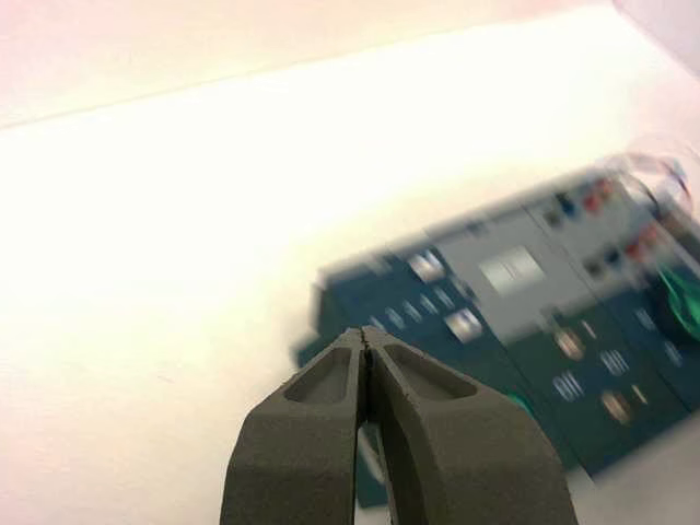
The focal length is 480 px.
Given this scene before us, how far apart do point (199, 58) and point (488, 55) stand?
1.348 feet

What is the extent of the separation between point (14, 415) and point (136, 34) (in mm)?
400

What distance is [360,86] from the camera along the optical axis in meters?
0.632

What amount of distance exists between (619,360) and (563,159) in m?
0.314

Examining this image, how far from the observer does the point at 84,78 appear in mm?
521

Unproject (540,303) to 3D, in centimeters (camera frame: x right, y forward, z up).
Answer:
(15.5, 39.0, -3.3)

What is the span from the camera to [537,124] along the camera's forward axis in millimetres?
630

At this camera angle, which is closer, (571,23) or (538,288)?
(538,288)

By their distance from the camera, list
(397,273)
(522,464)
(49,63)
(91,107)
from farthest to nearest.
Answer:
(91,107), (49,63), (397,273), (522,464)

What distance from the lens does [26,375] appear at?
0.391 meters

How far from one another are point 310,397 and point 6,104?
1.944ft

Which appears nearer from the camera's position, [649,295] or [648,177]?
[649,295]

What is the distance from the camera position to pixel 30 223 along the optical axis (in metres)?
0.468

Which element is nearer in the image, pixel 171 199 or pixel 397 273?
pixel 397 273

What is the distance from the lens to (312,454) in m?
0.072

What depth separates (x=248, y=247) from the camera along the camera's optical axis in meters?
0.483

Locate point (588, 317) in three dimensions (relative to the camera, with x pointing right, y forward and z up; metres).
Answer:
(0.192, 0.388, -0.045)

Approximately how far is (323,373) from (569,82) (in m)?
0.723

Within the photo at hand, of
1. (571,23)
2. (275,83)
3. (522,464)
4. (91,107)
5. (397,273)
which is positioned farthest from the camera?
(571,23)

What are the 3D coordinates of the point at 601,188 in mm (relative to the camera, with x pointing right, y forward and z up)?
(241, 463, 71)

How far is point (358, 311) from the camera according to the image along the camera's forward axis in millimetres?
366

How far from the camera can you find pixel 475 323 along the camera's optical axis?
0.373m

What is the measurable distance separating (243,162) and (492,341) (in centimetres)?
34.0
